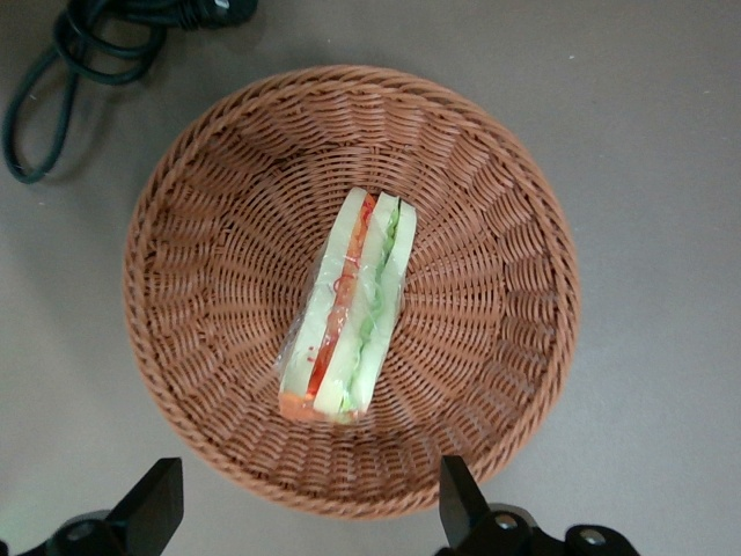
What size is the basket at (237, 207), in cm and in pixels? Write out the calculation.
True size: about 28.9 cm
Edge pixels: (124, 292), (578, 292)
Size in the image = 578 - 124 = 454 px
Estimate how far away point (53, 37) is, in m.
0.301
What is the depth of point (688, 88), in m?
0.292
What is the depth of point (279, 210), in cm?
31.7
